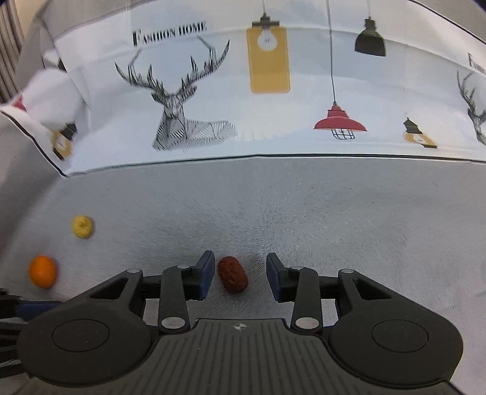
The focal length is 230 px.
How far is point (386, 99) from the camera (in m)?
0.29
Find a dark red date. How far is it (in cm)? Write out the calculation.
Position in the image: (232, 274)
Opposite edges: (219, 280), (244, 269)
Size in pixels = sqrt((244 - 219)^2 + (280 - 269)^2) = 27 px
True size ≈ 2.3 cm
Distance from the camera = focal length * true size / size in pixels = 230 * 2.3 / 27 = 19.6 cm
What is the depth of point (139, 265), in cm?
20.3
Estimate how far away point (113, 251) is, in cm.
21.5
